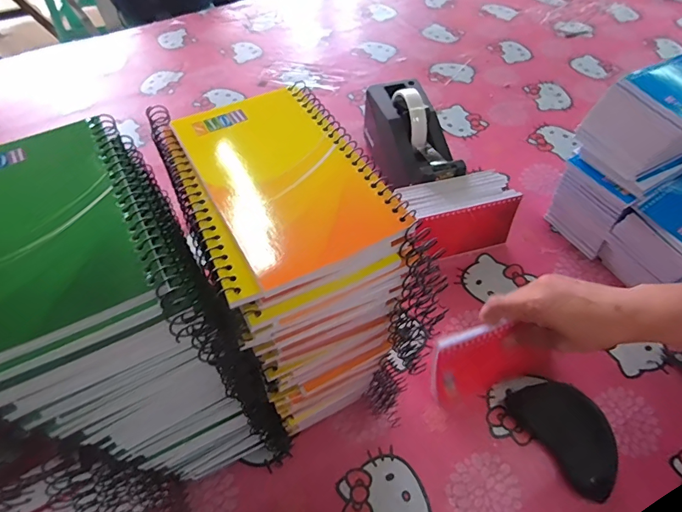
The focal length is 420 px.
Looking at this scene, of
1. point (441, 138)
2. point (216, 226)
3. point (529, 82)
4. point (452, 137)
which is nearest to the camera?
point (216, 226)

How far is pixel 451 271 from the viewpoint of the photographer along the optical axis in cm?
52.3

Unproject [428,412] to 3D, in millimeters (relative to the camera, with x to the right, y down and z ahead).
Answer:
(87, 156, 425)

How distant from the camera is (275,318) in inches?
7.72

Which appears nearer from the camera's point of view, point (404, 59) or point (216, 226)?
point (216, 226)

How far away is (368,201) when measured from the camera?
213 mm

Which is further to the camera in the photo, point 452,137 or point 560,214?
point 452,137

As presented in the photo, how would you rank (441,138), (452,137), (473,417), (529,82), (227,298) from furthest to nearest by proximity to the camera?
(529,82), (452,137), (441,138), (473,417), (227,298)

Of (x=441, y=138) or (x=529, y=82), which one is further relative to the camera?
(x=529, y=82)

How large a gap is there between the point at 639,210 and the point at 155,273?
1.617 feet

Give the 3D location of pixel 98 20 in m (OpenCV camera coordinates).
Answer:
(-1.338, -1.298, 2.326)

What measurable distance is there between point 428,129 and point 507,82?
13.07 inches

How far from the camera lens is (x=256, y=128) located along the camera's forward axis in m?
0.244

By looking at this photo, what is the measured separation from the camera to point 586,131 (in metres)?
0.474

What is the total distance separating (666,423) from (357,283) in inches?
15.85

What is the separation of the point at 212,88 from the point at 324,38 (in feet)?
0.875

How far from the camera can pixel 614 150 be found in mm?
455

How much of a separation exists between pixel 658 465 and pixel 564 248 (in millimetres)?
255

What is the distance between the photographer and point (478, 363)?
17.68 inches

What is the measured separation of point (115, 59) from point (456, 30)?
2.244ft

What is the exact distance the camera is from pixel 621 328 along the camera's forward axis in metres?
0.347

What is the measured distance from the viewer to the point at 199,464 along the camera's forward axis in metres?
0.365

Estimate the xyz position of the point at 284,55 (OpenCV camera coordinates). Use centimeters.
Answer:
(-11.1, -39.2, 83.0)
